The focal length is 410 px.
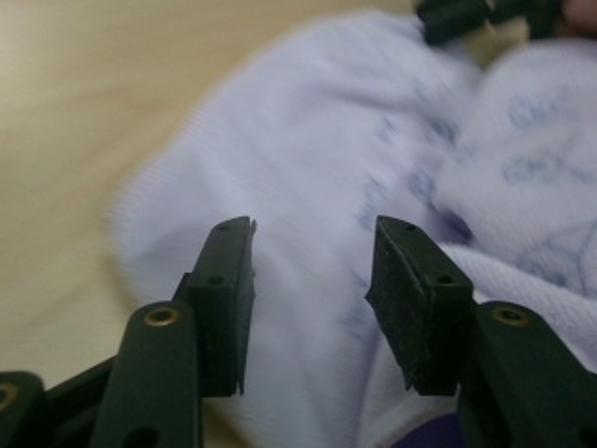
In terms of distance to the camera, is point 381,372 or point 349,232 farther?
point 349,232

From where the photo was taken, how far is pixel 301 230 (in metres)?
0.154

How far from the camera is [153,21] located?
7.91 inches

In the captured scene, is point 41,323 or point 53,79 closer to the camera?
point 41,323

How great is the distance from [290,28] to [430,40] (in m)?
0.103

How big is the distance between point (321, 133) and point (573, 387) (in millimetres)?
154

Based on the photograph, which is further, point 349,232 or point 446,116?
point 446,116

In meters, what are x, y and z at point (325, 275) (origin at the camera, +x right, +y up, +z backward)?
(0.009, -0.018, -0.143)

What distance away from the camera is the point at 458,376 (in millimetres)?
77

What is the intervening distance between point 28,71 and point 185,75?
64mm

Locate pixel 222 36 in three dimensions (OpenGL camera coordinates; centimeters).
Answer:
(-4.1, 10.1, -21.5)

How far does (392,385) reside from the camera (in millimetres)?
95

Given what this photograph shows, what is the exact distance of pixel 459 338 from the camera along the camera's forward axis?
2.98 inches

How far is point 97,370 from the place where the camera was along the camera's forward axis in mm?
66

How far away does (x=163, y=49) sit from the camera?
0.627 feet

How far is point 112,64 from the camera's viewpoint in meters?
0.173

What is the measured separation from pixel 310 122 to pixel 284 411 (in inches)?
5.09

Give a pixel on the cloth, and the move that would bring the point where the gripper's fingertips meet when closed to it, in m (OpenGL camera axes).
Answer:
[327,140], offset (0.011, 0.046, -0.077)
